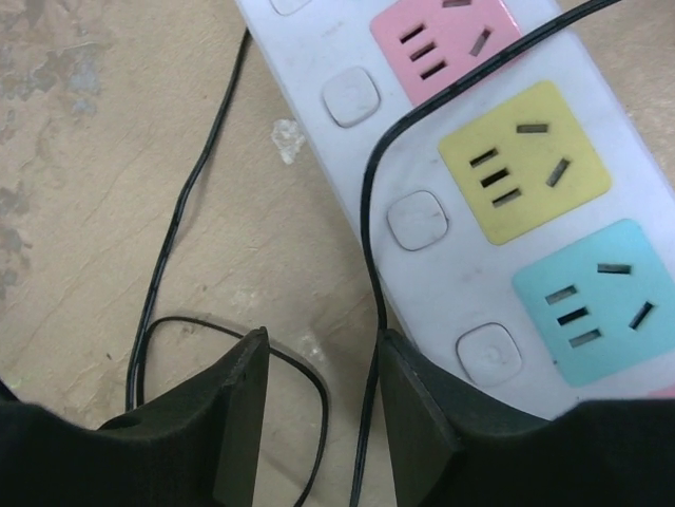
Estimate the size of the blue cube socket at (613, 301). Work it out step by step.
Real span ~ 3.3 cm
Endpoints: (542, 338), (668, 274)
Span in pixels = sqrt((668 - 542)**2 + (338 - 274)**2) = 141 px
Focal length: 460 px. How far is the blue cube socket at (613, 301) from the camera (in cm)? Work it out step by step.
Depth = focal length * real span / span in pixels = 460 * 3.3 / 141 = 10.8 cm
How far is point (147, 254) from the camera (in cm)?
19.8
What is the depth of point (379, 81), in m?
0.135
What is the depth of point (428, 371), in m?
0.107
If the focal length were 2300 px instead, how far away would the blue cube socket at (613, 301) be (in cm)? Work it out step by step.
Depth = focal length * real span / span in pixels = 2300 * 3.3 / 141 = 53.8 cm
